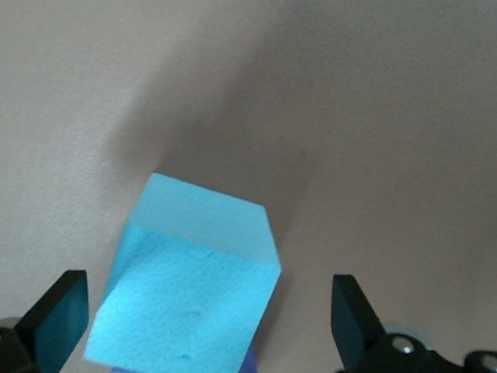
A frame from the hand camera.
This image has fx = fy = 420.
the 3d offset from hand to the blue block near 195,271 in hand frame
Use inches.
Left 0.2 in, up 0.6 in and back 0.5 in

